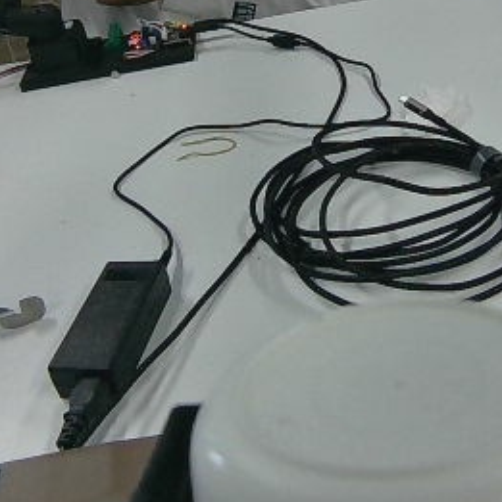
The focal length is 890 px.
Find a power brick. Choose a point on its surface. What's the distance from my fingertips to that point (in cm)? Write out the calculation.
Where the fingertips would meet: pixel (406, 445), depth ≈ 16.0 cm
Power brick: pixel (106, 324), depth ≈ 60.0 cm
Forward = object depth − fingertip depth = 60.0 − 16.0 = 44.0 cm
Right of the fingertips ≈ -16.9 cm
Down from the fingertips ≈ 7.7 cm
Total distance = √(forward² + right² + down²) = √(44.0² + (-16.9)² + 7.7²) = 47.8 cm
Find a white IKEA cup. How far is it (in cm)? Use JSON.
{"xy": [412, 449], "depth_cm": 10.9}
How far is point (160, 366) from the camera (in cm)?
60.0
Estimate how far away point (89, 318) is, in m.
0.609
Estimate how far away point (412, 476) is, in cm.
10.4
